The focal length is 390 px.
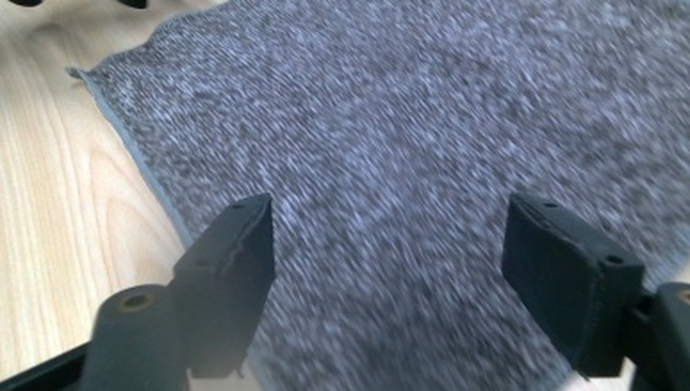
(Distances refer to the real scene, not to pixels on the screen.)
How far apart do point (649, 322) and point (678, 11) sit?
240 mm

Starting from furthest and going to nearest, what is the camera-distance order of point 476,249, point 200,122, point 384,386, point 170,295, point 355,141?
point 200,122
point 355,141
point 476,249
point 384,386
point 170,295

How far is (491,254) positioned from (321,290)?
66 mm

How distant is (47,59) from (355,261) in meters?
0.281

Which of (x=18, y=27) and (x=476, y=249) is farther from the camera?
(x=18, y=27)

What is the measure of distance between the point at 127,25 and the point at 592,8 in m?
0.321

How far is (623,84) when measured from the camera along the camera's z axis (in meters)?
0.187

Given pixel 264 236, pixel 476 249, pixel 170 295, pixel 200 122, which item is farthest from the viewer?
pixel 200 122

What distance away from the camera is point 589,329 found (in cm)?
6.9

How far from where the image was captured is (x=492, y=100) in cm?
19.4

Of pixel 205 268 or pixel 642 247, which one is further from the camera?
pixel 642 247

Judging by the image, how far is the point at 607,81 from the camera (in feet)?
0.622

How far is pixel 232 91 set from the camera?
0.225 m

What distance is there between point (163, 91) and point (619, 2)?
0.914 feet

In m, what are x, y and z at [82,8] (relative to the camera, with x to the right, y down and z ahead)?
(-0.217, -0.155, 0.324)

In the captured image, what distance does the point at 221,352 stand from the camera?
0.074 meters

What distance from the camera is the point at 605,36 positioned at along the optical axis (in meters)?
0.210

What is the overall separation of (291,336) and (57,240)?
0.406 ft

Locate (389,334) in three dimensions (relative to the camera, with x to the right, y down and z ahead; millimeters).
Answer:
(16, 48, 134)

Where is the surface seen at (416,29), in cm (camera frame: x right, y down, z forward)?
(4.4, -10.3, 23.9)

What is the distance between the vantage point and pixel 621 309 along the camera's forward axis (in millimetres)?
67

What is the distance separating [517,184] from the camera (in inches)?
6.38
